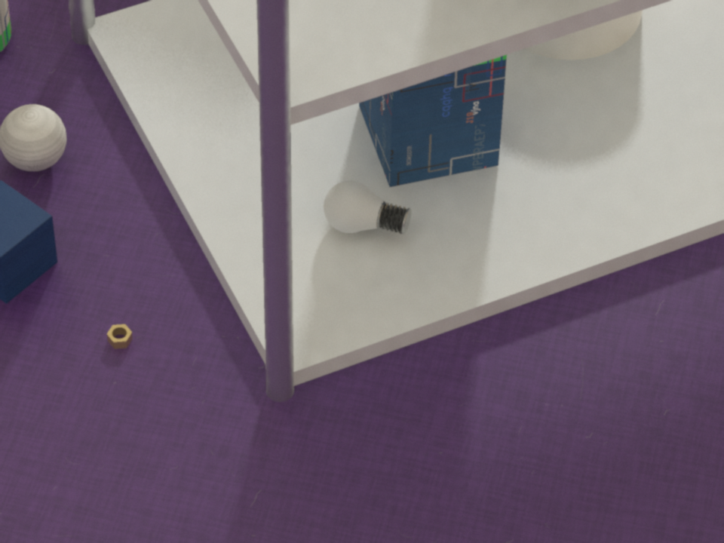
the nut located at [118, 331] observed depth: 1.61 meters
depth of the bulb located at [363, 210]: 1.62 meters
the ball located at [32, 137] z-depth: 1.66 meters
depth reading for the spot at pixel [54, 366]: 1.59 meters
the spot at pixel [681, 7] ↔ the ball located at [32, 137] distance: 0.43 meters
